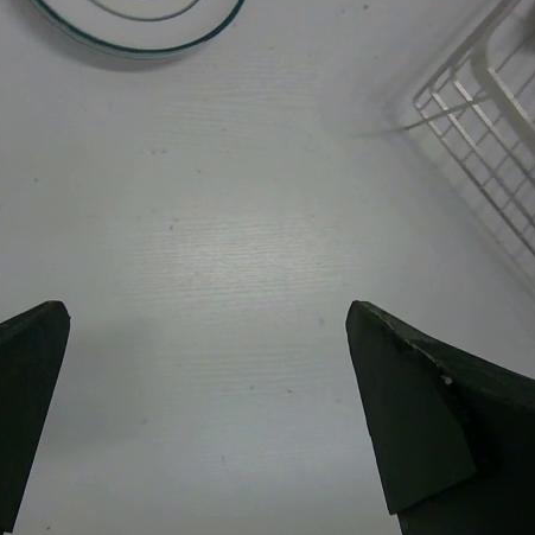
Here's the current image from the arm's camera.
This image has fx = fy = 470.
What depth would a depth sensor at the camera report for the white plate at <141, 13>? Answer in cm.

33.1 cm.

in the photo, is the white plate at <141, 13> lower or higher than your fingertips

Higher.

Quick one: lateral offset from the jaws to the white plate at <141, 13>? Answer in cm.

Left: 5.2 cm.

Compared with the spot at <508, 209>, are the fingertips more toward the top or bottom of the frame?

Bottom.

